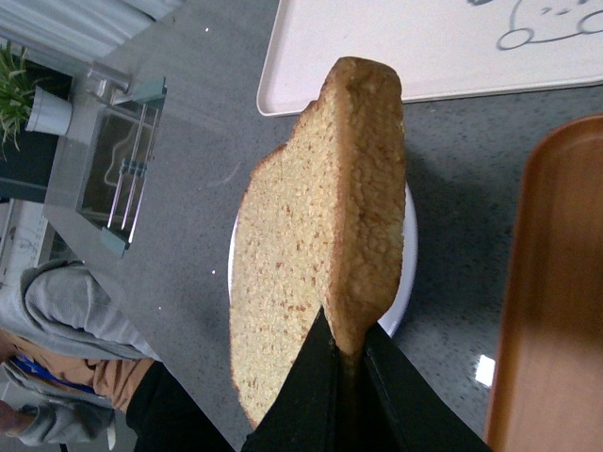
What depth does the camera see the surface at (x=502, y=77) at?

That's 24.4 cm.

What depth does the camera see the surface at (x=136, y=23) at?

That's 102.1 cm.

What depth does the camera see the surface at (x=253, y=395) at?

That's 15.5 cm.

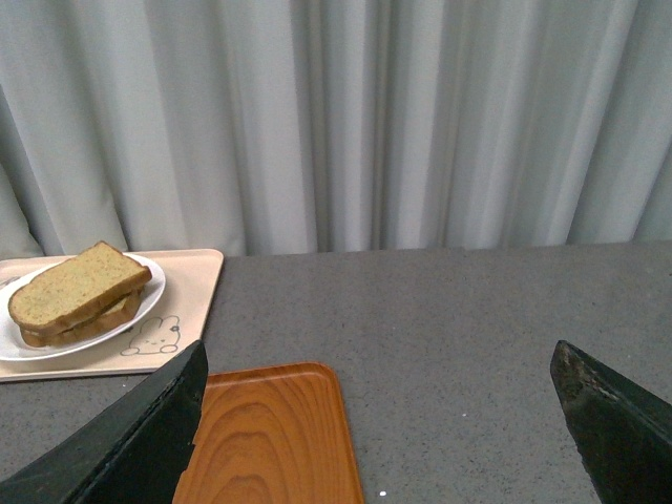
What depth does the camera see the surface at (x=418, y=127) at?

That's 64.0 cm.

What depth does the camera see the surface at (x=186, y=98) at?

That's 57.5 cm.

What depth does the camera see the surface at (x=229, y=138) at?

That's 62.5 cm.

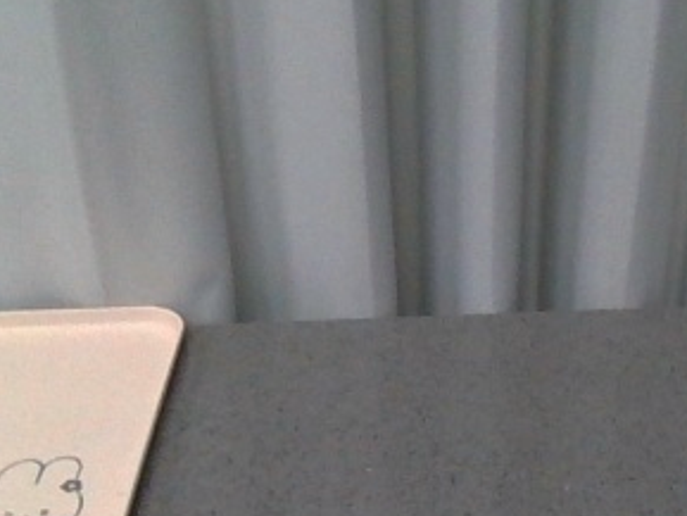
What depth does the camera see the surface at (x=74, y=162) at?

That's 66.7 cm.

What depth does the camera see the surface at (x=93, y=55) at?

That's 63.4 cm.

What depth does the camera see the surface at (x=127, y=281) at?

That's 71.8 cm.

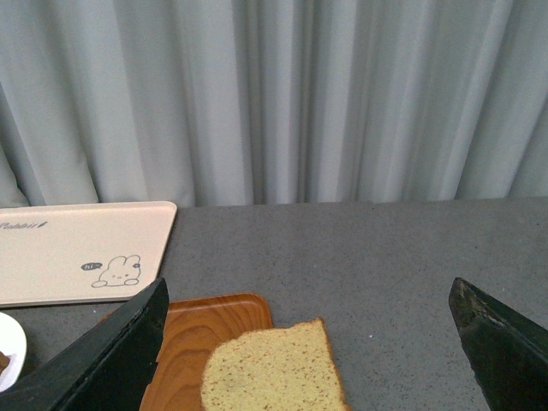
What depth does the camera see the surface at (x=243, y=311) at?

That's 46.3 cm.

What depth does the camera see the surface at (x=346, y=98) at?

That's 63.3 cm.

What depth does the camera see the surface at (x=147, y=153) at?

That's 64.3 cm.

